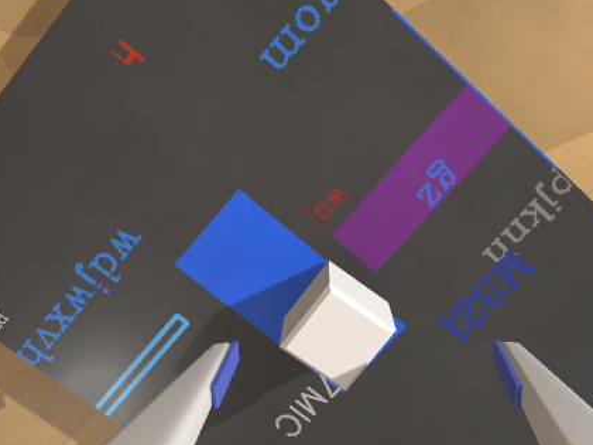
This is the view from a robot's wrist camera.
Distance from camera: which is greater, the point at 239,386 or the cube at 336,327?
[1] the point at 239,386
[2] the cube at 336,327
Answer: [1] the point at 239,386
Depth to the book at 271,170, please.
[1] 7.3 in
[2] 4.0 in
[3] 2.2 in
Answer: [1] 7.3 in
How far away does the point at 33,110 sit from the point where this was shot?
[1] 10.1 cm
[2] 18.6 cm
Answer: [2] 18.6 cm
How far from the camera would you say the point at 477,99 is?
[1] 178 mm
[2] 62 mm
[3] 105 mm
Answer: [1] 178 mm
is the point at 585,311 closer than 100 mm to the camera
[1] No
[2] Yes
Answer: [1] No
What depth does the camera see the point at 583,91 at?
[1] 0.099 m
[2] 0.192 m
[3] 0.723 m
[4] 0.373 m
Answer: [2] 0.192 m
